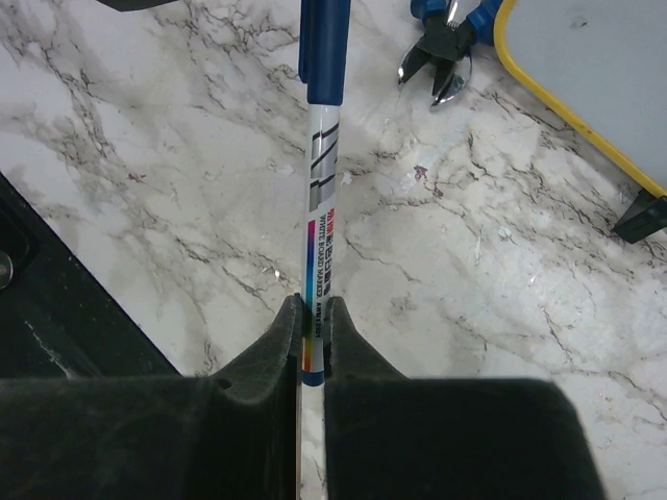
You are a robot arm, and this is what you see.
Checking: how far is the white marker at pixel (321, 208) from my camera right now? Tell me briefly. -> Depth: 0.130m.
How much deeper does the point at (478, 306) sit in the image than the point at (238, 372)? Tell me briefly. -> Looks like 0.161m.
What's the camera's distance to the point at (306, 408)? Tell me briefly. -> It's roughly 0.263m from the lens.
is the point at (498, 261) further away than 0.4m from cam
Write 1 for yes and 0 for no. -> 0
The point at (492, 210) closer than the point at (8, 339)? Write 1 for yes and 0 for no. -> 1
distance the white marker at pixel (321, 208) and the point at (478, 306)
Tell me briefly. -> 0.151m or so.
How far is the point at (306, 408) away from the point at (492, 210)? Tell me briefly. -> roughly 0.170m
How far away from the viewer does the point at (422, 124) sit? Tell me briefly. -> The camera is 0.252m from the point at (422, 124).
